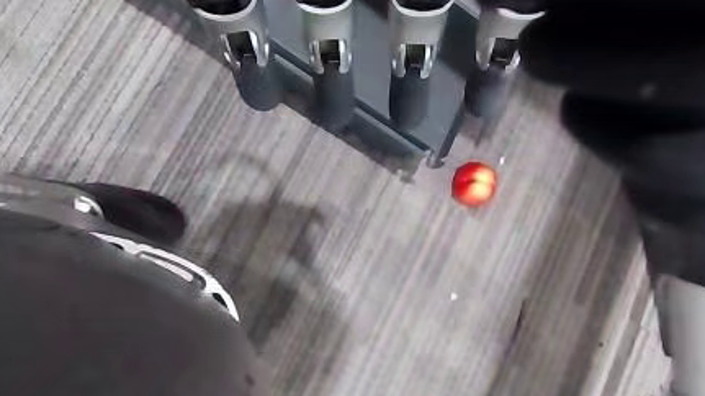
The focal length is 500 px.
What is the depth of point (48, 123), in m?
0.519
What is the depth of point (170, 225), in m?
0.568
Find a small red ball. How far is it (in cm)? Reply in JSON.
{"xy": [475, 184], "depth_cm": 66.8}
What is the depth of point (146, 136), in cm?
55.7
